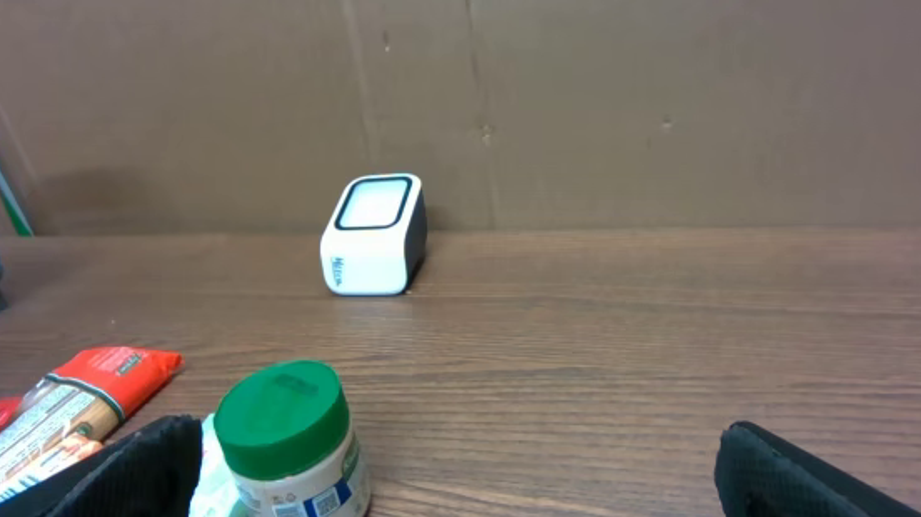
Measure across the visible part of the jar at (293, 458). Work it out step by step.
Actual size ≈ 6.1 cm
Edges: (236, 478), (356, 438)
Apparent size = √((356 − 236)² + (478 − 438)²) = 126 px
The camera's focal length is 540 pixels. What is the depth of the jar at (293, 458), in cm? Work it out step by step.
Distance from the camera = focal length × actual size / apparent size = 540 × 6.1 / 126 = 26.1 cm
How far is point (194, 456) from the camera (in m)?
0.096
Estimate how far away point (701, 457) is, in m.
0.311
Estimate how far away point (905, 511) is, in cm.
6.3
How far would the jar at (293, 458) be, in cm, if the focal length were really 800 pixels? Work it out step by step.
Distance from the camera = focal length × actual size / apparent size = 800 × 6.1 / 126 = 38.7 cm
